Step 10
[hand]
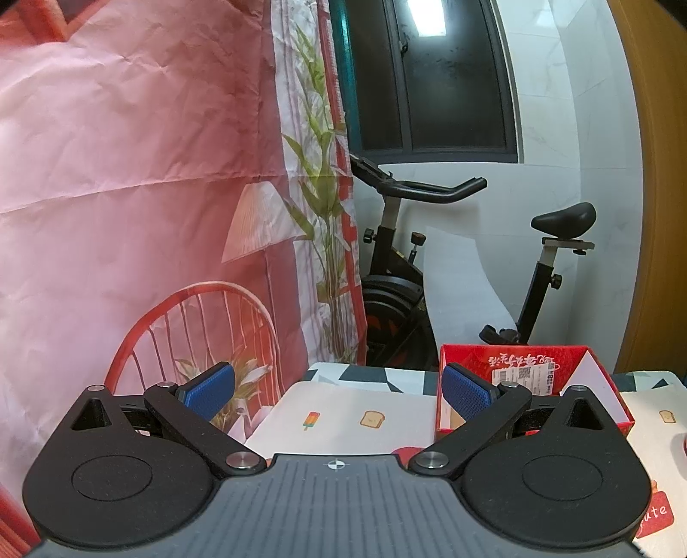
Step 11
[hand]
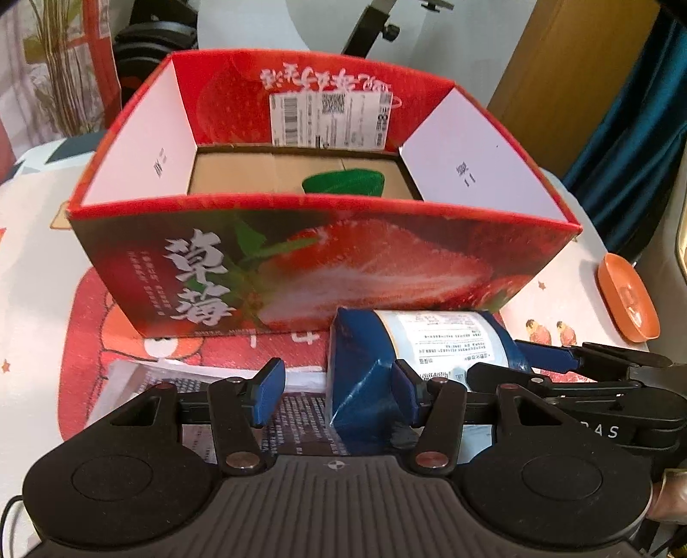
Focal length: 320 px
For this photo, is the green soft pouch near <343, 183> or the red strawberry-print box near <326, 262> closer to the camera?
red strawberry-print box

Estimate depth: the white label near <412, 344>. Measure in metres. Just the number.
0.180

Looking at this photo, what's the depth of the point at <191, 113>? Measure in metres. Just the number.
0.266

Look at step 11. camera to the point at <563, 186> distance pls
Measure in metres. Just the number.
0.500

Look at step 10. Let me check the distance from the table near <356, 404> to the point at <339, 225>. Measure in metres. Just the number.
0.490

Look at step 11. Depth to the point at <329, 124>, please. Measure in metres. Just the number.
0.312

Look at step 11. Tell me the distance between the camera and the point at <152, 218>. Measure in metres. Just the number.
0.112

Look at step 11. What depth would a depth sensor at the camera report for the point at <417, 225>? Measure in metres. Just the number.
0.146

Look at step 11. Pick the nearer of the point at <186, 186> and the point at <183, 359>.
point at <183, 359>

